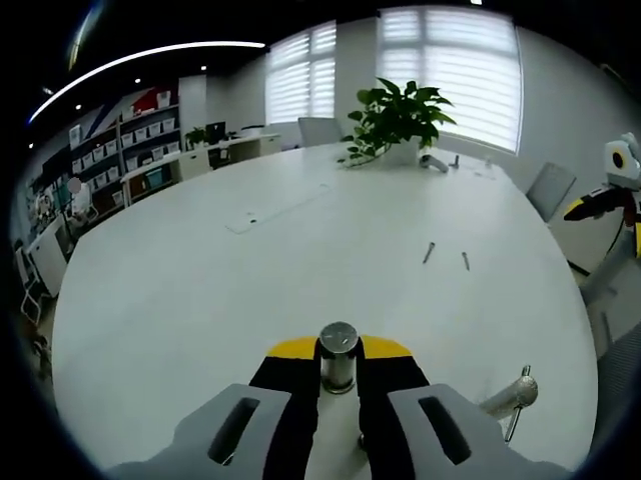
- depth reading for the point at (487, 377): 11.8 cm.
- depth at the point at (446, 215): 37.5 cm.
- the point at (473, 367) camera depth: 12.9 cm.
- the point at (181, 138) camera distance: 321.6 cm.
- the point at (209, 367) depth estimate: 13.1 cm.
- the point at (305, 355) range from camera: 8.5 cm.
